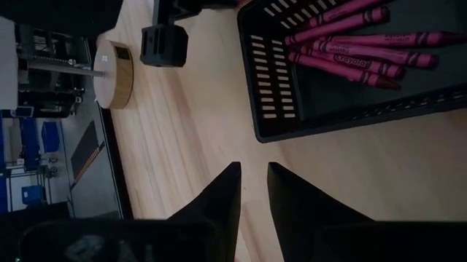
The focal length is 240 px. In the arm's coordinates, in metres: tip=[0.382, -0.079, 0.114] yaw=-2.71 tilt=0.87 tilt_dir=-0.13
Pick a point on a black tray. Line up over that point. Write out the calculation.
Black tray: at (309, 102)
Going straight down, the gripper lands at: (348, 163)
Offset right in the image: about -0.031 m
Offset up in the image: about 0.053 m
Image right, in the arm's axes = (cos(yaw), sin(yaw)) = (cos(-2.71), sin(-2.71)) = (-0.908, -0.418)
Image up, in the arm's axes = (-sin(yaw), cos(yaw)) = (0.418, -0.908)
Move = offset right * image right + offset up * image up = -0.031 * (-0.908, -0.418) + 0.053 * (0.418, -0.908) = (0.050, -0.035) m
Goal = tip + move = (0.382, -0.079) + (0.050, -0.035) = (0.432, -0.114) m
Length of the move = sqrt(0.050^2 + (-0.035)^2) = 0.061 m
Lined up before the move (within 0.02 m)? 0.061 >= 0.02, so no
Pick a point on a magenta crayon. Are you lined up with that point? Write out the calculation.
Magenta crayon: at (375, 17)
Going straight down, the gripper lands at: (348, 163)
Offset right in the image: about 0.027 m
Offset up in the image: about 0.106 m
Image right, in the arm's axes = (cos(yaw), sin(yaw)) = (cos(-2.71), sin(-2.71)) = (-0.908, -0.418)
Image up, in the arm's axes = (-sin(yaw), cos(yaw)) = (0.418, -0.908)
Move = offset right * image right + offset up * image up = 0.027 * (-0.908, -0.418) + 0.106 * (0.418, -0.908) = (0.020, -0.108) m
Goal = tip + move = (0.382, -0.079) + (0.020, -0.108) = (0.402, -0.187) m
Length of the move = sqrt(0.020^2 + (-0.108)^2) = 0.110 m
Lined up (within 0.02 m)? 0.110 >= 0.02, so no
